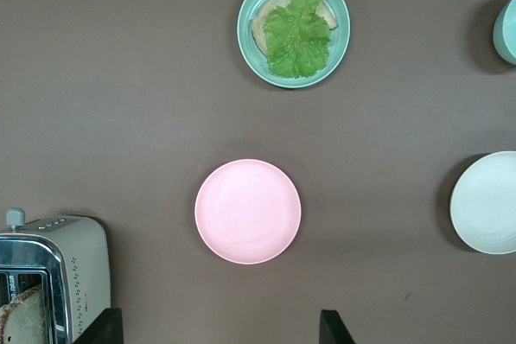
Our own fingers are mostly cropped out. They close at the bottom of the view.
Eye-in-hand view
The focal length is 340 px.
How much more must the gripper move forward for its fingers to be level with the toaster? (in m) 0.325 metres
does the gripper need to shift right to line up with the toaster no
